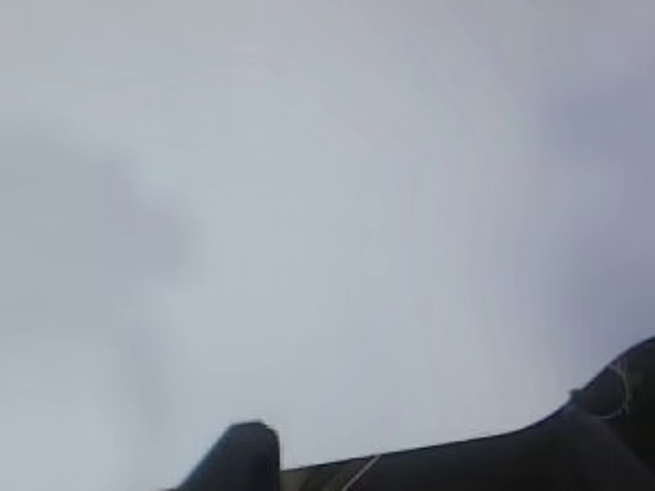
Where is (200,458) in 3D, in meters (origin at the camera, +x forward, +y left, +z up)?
(0.327, 0.040, -0.067)

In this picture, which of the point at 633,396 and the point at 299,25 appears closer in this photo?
the point at 299,25

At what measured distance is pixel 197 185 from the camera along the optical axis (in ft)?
1.088

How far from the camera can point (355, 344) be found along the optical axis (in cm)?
33.3

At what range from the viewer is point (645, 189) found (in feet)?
1.121

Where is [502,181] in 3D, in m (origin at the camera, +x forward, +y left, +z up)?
(0.339, -0.059, 0.022)

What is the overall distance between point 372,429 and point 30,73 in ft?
0.516

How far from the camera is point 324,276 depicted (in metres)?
0.333

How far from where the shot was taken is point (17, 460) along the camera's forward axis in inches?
12.74

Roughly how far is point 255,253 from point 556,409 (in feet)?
0.367

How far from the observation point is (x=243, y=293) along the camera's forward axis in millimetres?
331

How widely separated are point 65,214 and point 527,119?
0.154 m

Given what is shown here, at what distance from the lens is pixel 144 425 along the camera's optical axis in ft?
1.072

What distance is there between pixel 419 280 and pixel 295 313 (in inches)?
1.66

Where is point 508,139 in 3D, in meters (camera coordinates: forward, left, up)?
(0.339, -0.061, 0.036)

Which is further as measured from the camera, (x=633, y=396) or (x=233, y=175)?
(x=633, y=396)

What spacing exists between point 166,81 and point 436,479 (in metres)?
0.775

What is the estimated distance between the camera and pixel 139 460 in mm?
326

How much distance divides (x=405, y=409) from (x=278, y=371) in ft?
0.141

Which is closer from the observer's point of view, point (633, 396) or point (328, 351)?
point (328, 351)

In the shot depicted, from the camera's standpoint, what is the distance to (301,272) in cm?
33.3
